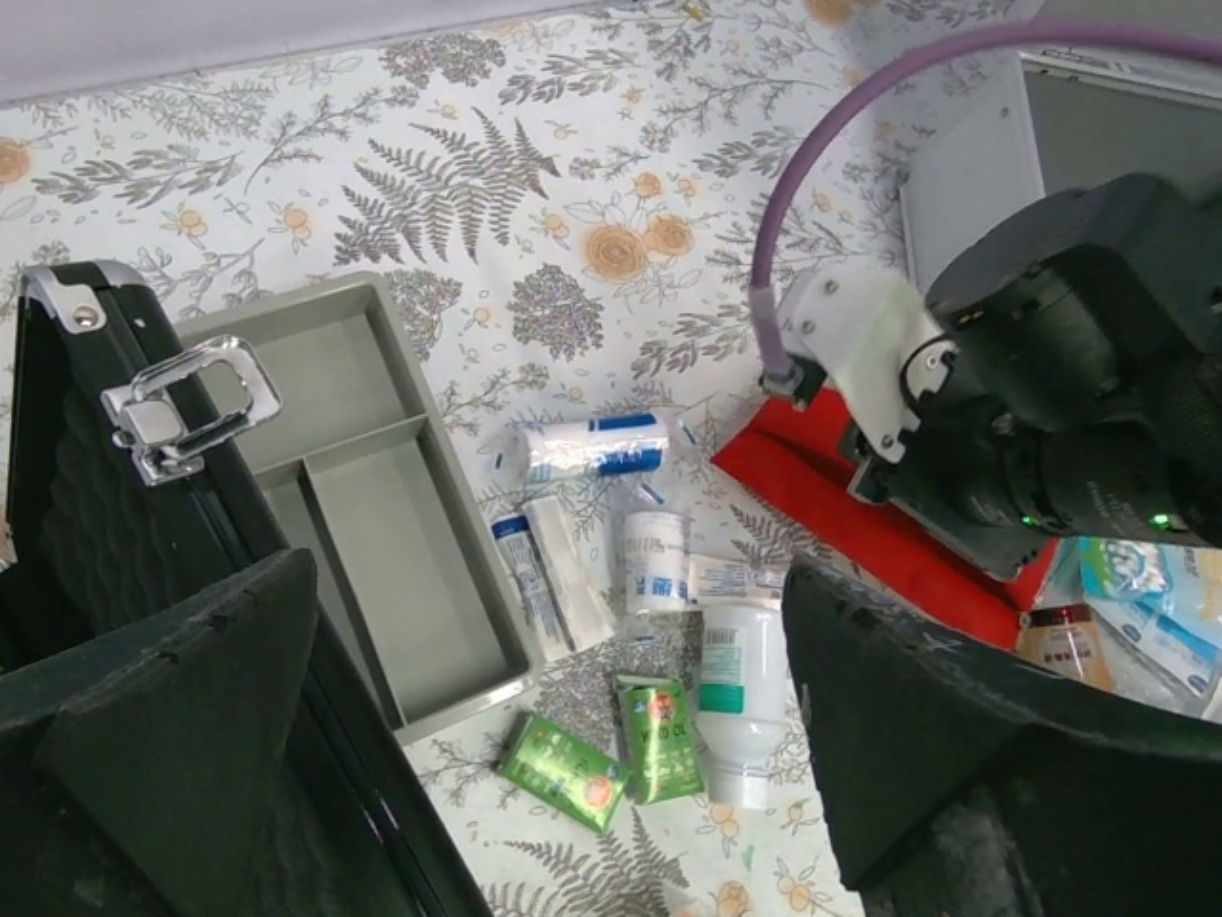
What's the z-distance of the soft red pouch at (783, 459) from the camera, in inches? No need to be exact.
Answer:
~18 inches
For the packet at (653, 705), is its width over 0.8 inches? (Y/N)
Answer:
Y
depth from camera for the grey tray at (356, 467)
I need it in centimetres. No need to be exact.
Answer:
~45 centimetres
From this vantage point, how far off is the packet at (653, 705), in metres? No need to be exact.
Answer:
~0.42 metres
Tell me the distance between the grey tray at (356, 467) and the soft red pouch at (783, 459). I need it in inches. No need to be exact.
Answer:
~9 inches
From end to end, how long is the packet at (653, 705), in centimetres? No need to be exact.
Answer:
~6 centimetres
